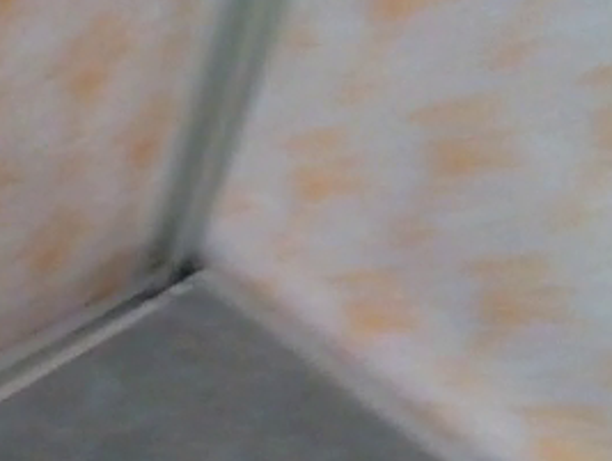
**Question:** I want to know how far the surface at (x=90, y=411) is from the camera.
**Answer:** About 490 mm

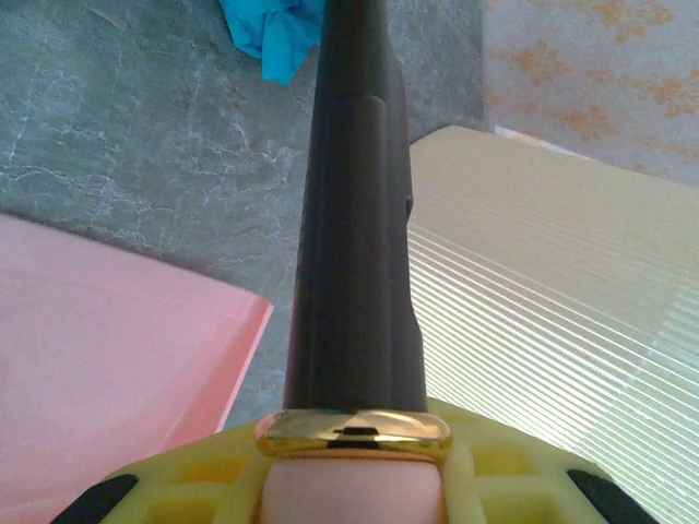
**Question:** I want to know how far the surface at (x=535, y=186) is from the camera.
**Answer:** About 291 mm

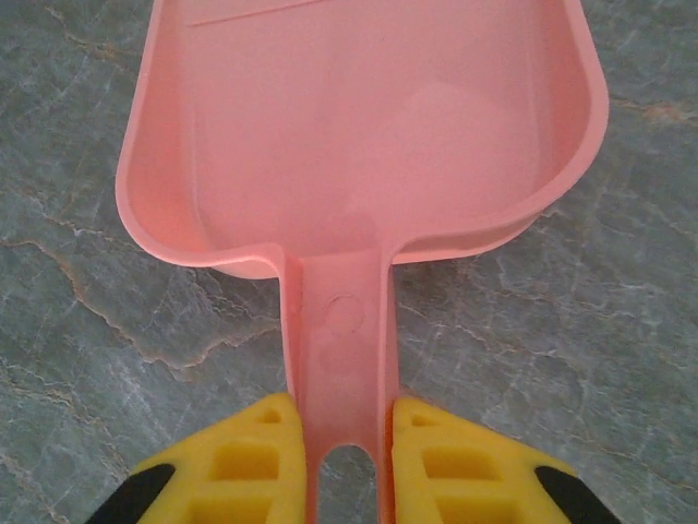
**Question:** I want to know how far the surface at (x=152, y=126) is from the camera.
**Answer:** About 140 mm

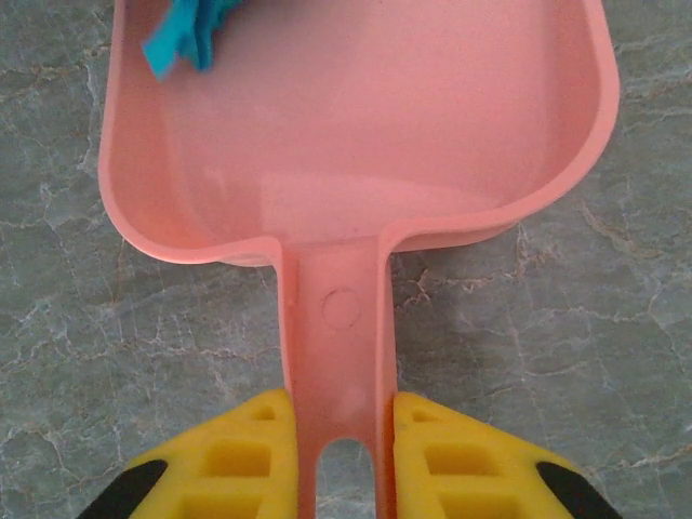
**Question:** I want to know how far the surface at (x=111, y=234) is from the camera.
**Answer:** About 152 mm

